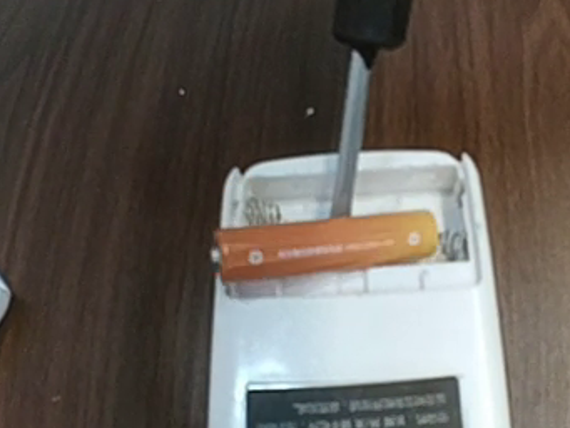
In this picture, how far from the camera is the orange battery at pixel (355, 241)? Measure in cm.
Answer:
approximately 10.3 cm
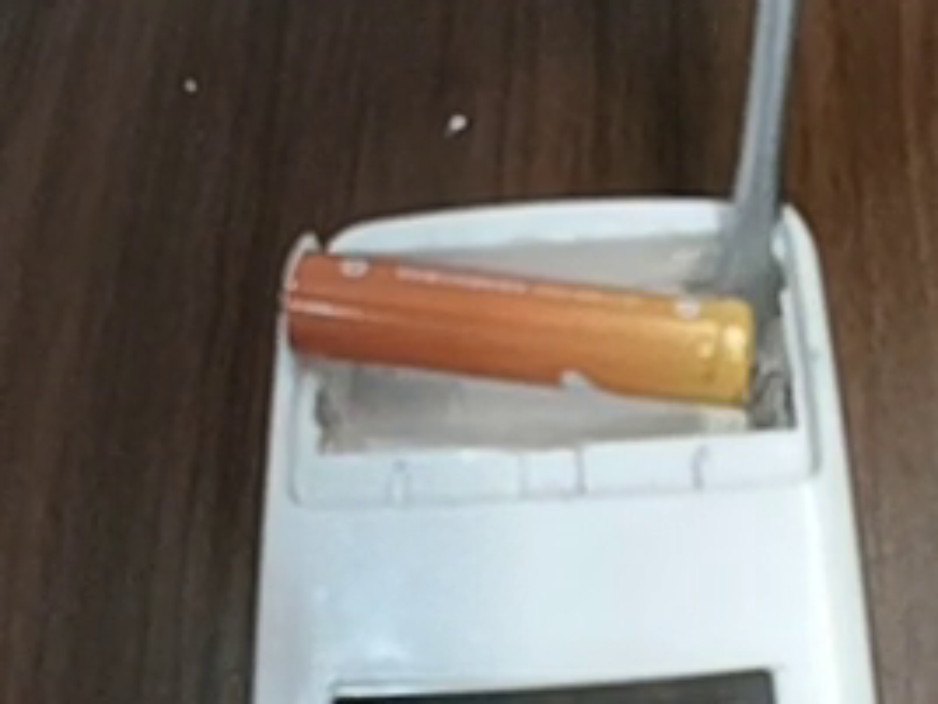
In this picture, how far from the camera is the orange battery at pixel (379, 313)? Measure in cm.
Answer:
approximately 10.7 cm
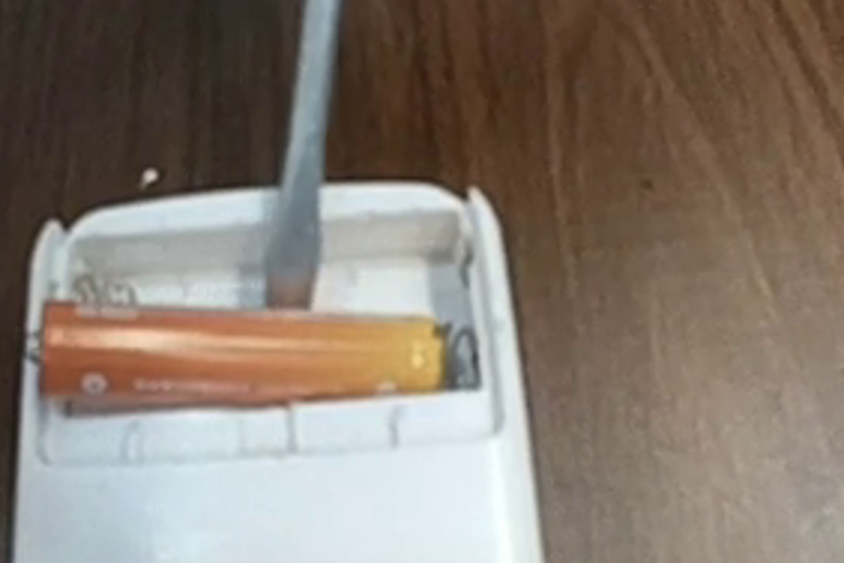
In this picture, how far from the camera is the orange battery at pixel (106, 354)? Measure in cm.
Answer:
approximately 10.3 cm
